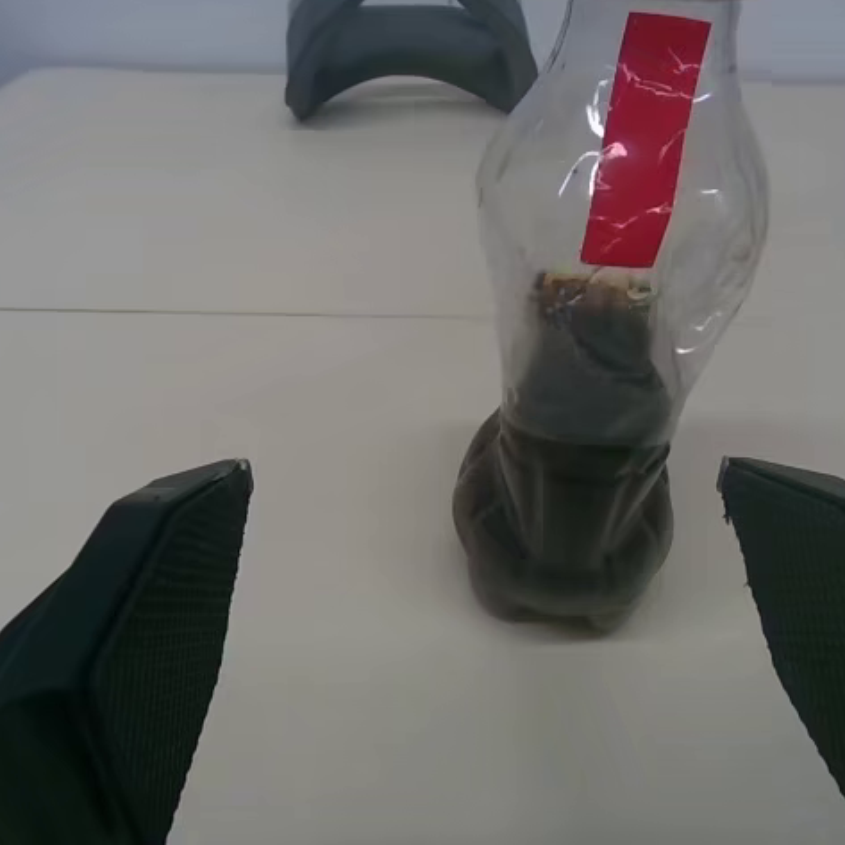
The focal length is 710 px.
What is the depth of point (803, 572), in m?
0.081
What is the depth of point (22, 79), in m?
0.575
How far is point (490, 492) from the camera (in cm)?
16.1
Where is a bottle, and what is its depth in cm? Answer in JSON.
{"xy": [620, 183], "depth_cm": 11.0}
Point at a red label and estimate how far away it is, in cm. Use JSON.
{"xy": [661, 54], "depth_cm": 10.4}
